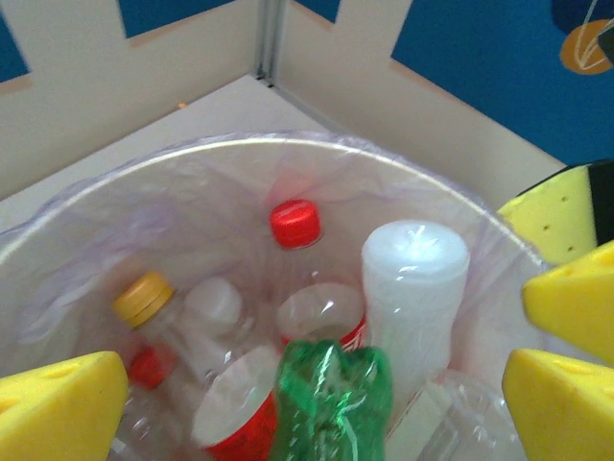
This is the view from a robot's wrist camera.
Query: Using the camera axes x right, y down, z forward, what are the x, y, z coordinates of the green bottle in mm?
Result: (12, 77, 177)
